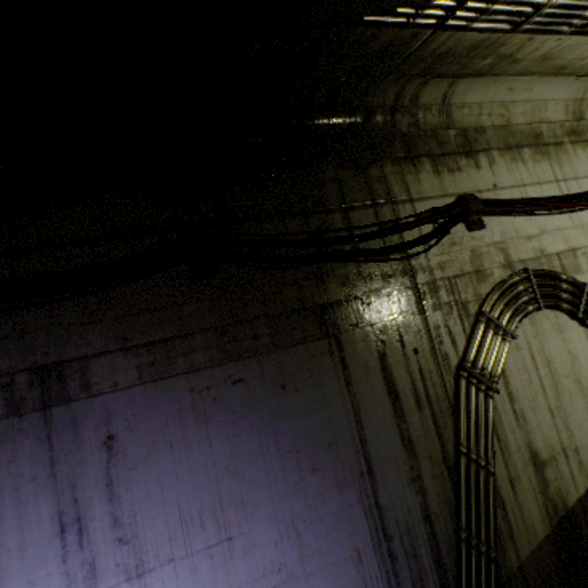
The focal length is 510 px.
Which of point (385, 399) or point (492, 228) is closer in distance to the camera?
point (385, 399)

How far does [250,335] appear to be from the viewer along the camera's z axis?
4281 mm

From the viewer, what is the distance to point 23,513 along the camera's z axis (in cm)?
346

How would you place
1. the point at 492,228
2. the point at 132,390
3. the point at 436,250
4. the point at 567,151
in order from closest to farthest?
the point at 132,390 < the point at 436,250 < the point at 492,228 < the point at 567,151

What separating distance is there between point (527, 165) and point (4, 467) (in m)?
5.91

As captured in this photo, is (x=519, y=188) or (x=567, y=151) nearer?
(x=519, y=188)

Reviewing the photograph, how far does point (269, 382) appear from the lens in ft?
14.1

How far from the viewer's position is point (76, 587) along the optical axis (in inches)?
140

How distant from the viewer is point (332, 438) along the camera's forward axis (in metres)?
4.45

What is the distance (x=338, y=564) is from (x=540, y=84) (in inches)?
215

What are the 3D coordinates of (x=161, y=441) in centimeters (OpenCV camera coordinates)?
(-97, 104, 388)

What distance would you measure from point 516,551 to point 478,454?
880mm

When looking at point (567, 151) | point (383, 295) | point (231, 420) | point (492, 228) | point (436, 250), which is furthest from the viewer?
point (567, 151)

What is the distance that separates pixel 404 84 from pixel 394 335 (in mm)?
2498

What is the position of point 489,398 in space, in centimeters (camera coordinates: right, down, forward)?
(180, 92, 509)

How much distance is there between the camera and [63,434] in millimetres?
3613

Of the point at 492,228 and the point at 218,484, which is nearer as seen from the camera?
the point at 218,484

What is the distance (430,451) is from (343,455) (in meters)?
0.86

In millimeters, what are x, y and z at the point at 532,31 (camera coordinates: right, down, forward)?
(2086, -2305, 4304)

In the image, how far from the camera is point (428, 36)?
4168 mm

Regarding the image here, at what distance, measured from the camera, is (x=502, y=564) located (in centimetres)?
495

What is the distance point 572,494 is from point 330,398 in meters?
2.71

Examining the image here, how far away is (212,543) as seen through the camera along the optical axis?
12.9 feet
